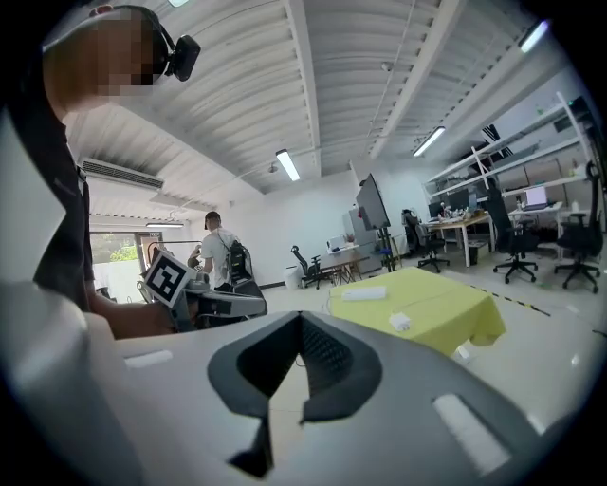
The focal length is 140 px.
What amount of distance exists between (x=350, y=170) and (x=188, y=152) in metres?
3.734

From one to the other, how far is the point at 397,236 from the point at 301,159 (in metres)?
3.055

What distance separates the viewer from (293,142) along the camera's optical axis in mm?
2361

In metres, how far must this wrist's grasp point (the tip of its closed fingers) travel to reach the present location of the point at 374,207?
2.109

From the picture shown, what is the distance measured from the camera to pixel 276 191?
4004 millimetres

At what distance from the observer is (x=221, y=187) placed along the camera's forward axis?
3143mm

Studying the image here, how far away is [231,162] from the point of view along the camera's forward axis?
2402 mm

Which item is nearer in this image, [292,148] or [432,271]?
[432,271]

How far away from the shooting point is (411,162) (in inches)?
128.86

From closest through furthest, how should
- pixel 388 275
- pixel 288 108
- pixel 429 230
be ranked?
pixel 388 275
pixel 288 108
pixel 429 230

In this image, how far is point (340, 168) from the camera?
12.222 ft

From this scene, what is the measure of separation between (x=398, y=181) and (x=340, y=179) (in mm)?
1652

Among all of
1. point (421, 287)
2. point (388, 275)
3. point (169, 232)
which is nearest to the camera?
point (421, 287)

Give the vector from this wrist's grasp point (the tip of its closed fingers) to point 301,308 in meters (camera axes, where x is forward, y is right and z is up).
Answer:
(2.313, -0.018, -1.161)

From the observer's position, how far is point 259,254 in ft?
13.525

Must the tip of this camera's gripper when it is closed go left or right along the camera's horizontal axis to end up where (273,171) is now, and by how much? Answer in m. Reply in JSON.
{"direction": "left", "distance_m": 0.543}

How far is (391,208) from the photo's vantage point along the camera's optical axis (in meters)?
3.329

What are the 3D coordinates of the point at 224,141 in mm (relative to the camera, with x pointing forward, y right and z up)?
(1806, -1221, 1551)

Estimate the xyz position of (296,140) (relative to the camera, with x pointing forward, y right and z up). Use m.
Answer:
(2.327, -0.114, 1.852)

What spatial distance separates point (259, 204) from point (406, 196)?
164.72 inches

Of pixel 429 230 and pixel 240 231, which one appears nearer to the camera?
pixel 429 230

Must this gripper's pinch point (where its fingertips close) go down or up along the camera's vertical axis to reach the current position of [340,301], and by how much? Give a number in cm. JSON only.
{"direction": "down", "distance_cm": 26.2}

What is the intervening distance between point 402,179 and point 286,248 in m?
3.791

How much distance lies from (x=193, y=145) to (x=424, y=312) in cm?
275.8

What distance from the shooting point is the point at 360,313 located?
538mm

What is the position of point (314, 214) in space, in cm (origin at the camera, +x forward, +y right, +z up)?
(383.3, 32.2, 73.8)
